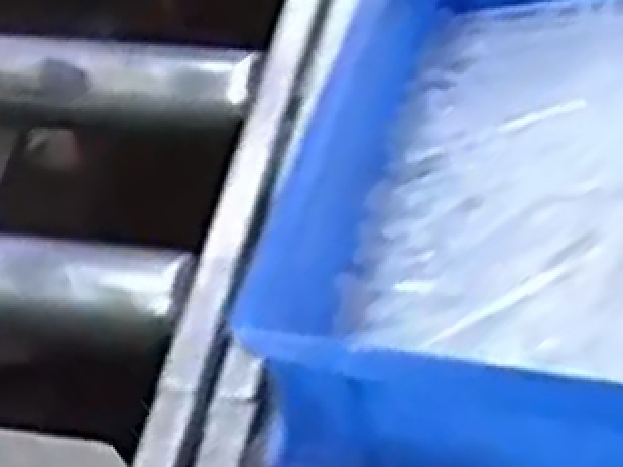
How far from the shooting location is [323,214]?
1.865 ft

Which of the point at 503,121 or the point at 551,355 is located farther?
the point at 503,121

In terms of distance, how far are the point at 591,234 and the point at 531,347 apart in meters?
0.047

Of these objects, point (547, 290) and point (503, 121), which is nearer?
point (547, 290)

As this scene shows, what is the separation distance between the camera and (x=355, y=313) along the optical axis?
0.552 m

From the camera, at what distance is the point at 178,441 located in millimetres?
567

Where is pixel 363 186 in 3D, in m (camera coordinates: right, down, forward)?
(0.021, -0.020, 0.596)

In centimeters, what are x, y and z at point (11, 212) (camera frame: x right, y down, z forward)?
(-23.7, -1.6, 112.4)

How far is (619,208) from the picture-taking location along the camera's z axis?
0.542 metres

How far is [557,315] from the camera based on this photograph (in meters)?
0.532

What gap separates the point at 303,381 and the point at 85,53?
1.135 ft

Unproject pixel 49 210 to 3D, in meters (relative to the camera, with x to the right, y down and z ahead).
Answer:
(-0.203, -0.018, 1.106)

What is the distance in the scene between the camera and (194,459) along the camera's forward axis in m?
0.567

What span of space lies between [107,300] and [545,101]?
0.698 ft

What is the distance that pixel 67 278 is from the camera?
2.153 ft

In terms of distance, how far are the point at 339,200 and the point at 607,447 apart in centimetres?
15.8

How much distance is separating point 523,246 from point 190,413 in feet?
0.482

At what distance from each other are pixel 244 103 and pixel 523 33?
15.1 cm

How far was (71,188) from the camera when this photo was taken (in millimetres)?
1086

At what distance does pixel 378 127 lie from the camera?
623 mm
